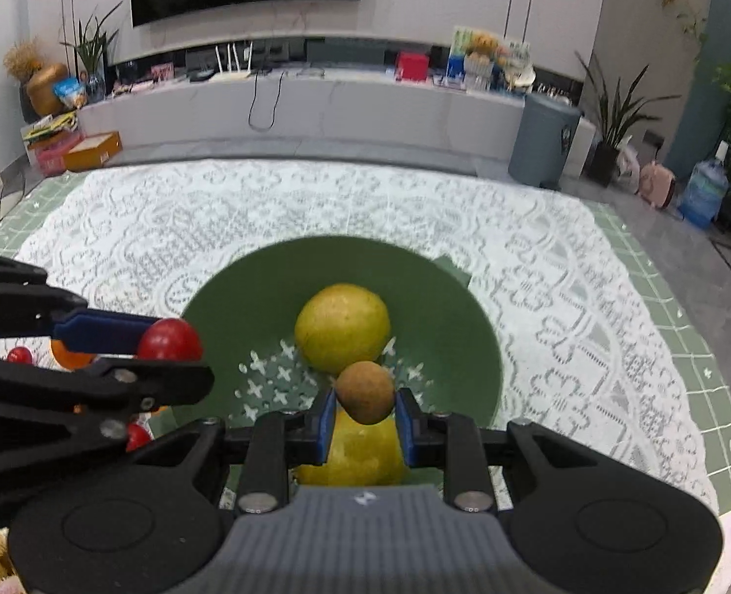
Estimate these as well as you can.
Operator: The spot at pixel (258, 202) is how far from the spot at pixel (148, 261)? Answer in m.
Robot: roughly 0.163 m
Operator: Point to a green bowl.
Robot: (215, 293)
